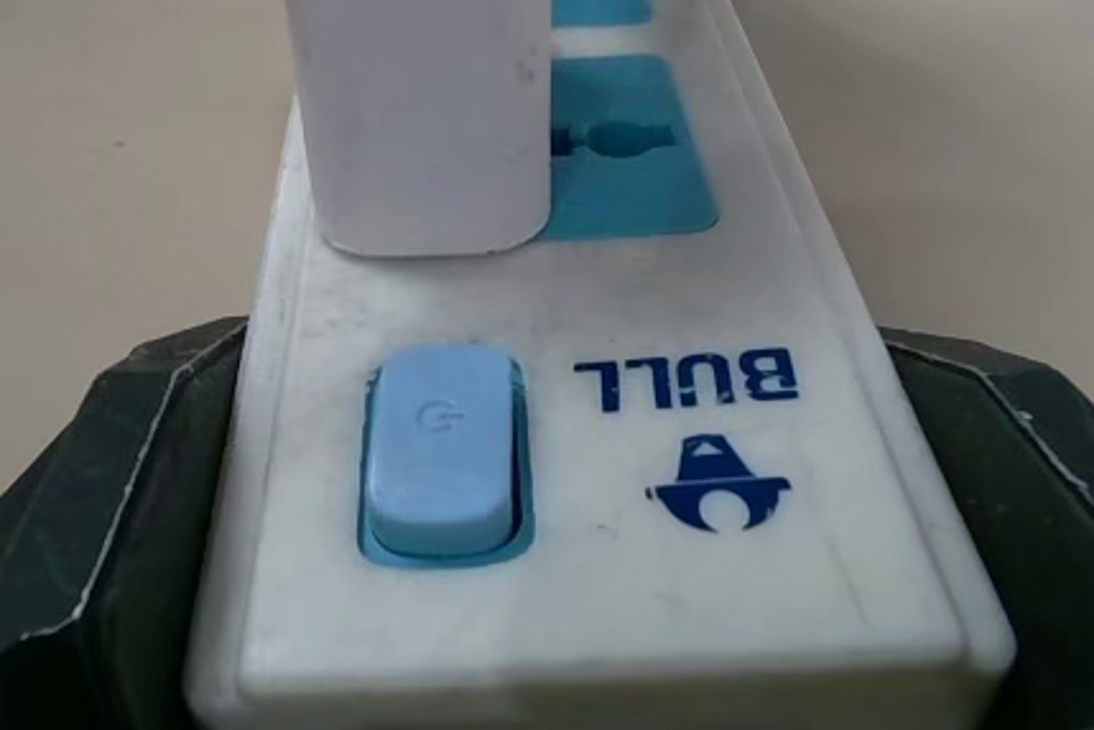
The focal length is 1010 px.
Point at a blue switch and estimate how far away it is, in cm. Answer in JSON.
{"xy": [439, 476], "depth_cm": 7.0}
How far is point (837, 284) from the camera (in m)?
0.086
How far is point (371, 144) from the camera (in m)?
0.085
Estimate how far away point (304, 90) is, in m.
0.084
